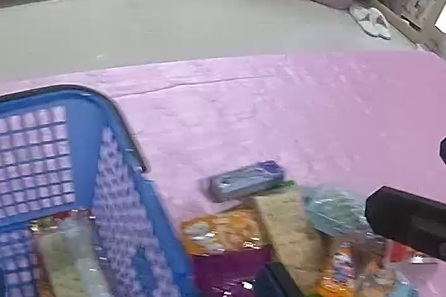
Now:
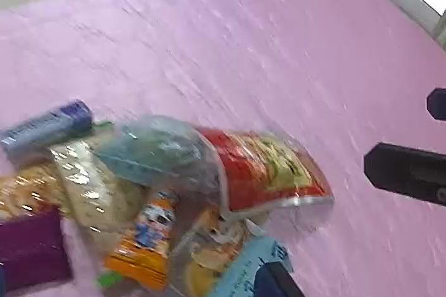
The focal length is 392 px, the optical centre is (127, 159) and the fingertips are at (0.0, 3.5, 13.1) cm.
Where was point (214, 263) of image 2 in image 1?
out of view
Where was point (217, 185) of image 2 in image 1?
[383, 242]
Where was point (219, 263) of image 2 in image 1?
out of view
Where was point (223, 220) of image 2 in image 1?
[383, 268]
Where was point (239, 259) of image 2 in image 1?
out of view
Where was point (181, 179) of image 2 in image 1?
[361, 235]
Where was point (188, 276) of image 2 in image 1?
out of view
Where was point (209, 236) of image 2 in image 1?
[374, 279]
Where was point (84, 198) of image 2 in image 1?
[283, 241]
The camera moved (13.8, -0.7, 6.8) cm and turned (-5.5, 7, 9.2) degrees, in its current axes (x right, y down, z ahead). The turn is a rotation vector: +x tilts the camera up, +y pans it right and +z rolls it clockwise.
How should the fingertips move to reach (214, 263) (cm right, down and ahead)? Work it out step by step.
Match in image 1: out of view, so can't triangulate
Estimated depth ~ 23.8 cm
Right of the camera ~ 5.5 cm
Down from the camera ~ 6.6 cm
From the fingertips = (right, down, depth) - fingertips = (5.5, 6.6, 23.8) - (0.0, 3.5, 13.1) = (5.5, 3.1, 10.7) cm
Between the fingers? no
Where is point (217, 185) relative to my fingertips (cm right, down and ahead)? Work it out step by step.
Match in image 1: (383, 242)
Lens distortion: too large to triangulate
Estimated depth ~ 25.1 cm
Right of the camera = (x - centre x) * depth / focal length = (217 - 127) * 25.1 / 392 = 5.8 cm
Down from the camera = (y - centre y) * depth / focal length = (185 - 159) * 25.1 / 392 = 1.7 cm
From the fingertips = (right, down, depth) - fingertips = (5.8, 1.7, 25.1) - (0.0, 3.5, 13.1) = (5.8, -1.8, 12.0) cm
Between the fingers? no
